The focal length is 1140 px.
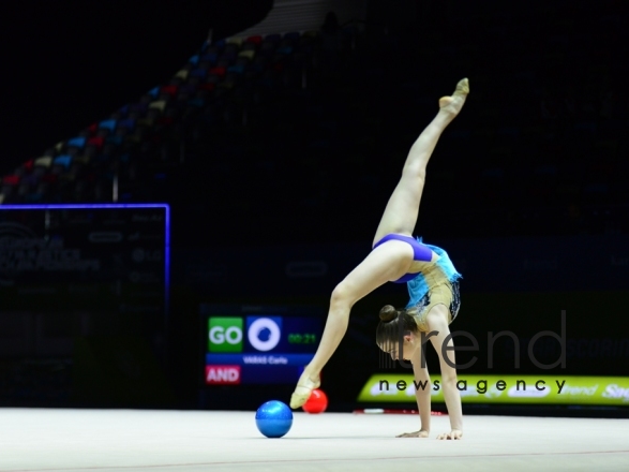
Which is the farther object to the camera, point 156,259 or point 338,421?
point 156,259

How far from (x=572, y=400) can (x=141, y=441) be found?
5903 millimetres

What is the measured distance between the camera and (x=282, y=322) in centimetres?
1324

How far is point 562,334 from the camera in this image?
1229 cm

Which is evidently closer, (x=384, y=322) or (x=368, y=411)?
(x=384, y=322)

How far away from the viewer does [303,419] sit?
1105 centimetres

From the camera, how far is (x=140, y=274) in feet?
44.4

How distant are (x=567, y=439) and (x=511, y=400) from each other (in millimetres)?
4314

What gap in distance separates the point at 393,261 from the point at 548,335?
5.39 meters

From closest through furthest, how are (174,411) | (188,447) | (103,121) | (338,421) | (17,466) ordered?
1. (17,466)
2. (188,447)
3. (338,421)
4. (174,411)
5. (103,121)

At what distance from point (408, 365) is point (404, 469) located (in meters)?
7.00

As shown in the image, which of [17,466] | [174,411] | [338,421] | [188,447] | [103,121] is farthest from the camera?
[103,121]

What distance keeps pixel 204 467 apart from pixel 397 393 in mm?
7271

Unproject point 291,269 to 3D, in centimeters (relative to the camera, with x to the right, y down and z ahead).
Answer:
(-27, 40, 1357)

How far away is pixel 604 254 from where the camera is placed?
12142mm

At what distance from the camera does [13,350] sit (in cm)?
1423

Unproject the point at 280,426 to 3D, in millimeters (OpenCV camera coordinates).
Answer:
(-240, 1331, 7968)

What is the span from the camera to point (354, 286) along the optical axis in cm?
738

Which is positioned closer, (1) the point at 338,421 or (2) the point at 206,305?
(1) the point at 338,421

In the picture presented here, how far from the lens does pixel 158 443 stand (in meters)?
7.58

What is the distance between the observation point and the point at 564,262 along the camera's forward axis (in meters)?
12.3

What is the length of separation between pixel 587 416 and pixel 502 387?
3.19 ft

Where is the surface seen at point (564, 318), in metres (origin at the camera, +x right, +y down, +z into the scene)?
(2.70, 0.89, 12.27)
